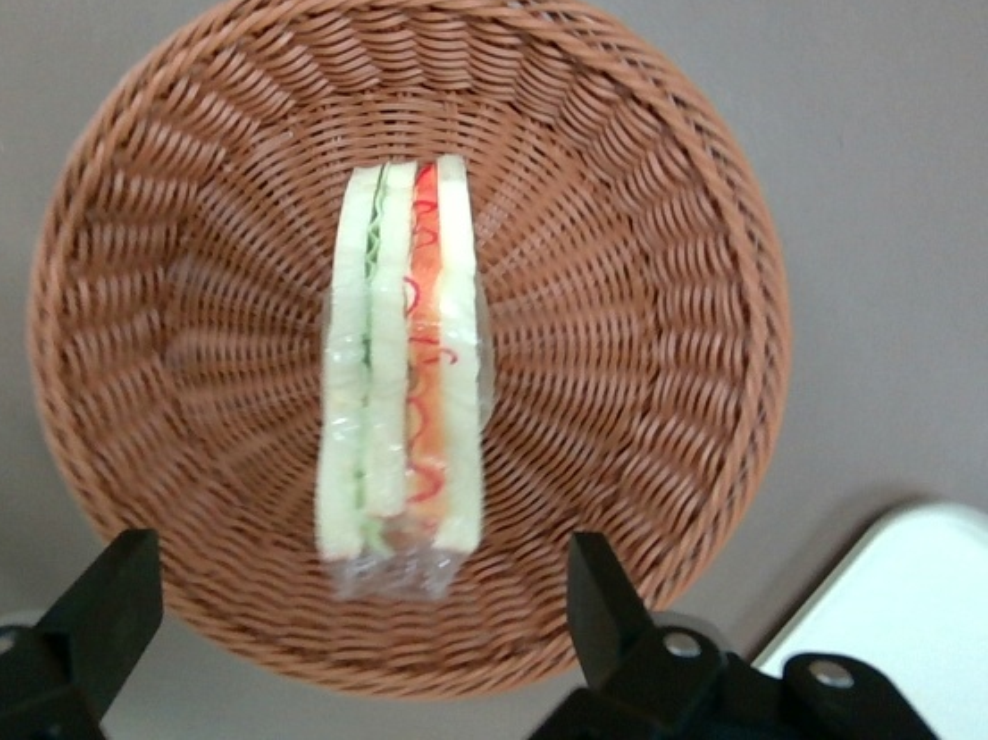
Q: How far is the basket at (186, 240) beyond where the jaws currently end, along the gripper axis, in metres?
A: About 0.154 m.
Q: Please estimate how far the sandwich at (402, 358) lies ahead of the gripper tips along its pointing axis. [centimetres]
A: About 6.5 cm.
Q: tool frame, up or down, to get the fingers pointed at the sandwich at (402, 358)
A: Up.
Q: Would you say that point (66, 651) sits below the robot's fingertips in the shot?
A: Yep.
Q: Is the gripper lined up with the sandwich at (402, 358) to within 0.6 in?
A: Nope.
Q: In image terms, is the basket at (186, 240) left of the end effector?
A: Yep.
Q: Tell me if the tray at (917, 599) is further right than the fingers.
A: Yep.
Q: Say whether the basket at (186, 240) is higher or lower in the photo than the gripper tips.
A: Higher.
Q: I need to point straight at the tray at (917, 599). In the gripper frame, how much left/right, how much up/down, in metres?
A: Right by 0.251 m, down by 0.108 m.
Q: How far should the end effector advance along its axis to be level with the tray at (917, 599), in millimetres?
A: About 150 mm.
